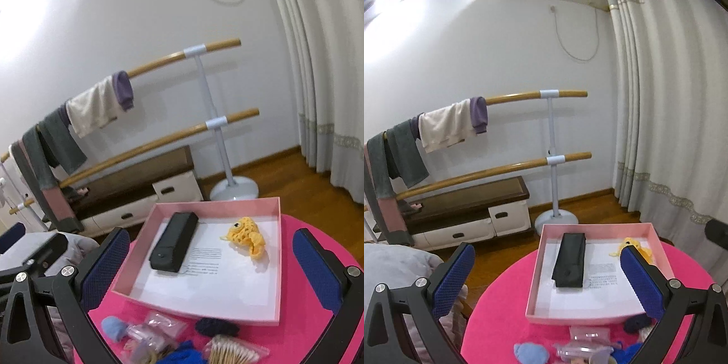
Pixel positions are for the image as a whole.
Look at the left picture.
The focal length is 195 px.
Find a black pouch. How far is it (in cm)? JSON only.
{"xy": [174, 244], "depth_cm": 35.7}
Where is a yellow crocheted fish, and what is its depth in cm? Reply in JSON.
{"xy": [248, 234], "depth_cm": 32.9}
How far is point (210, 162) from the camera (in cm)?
167.8
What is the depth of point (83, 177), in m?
1.138
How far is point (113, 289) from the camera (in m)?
0.278
